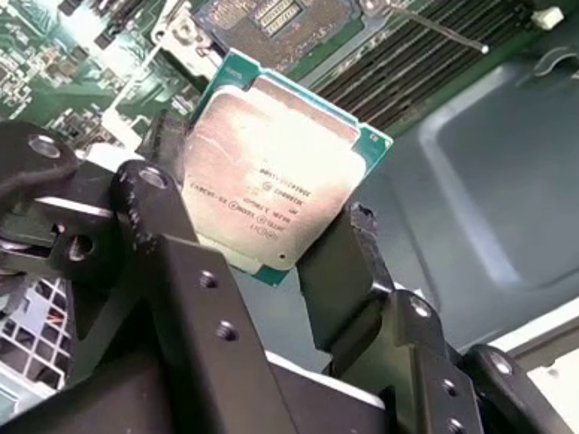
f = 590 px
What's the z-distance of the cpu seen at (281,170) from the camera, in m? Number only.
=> 0.143
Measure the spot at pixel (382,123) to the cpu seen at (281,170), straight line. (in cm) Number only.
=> 17.5
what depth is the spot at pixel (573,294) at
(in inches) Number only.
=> 7.4
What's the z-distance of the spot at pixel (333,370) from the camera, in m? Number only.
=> 0.128
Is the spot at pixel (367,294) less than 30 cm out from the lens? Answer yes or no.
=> Yes
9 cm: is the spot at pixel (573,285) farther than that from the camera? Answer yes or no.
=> Yes
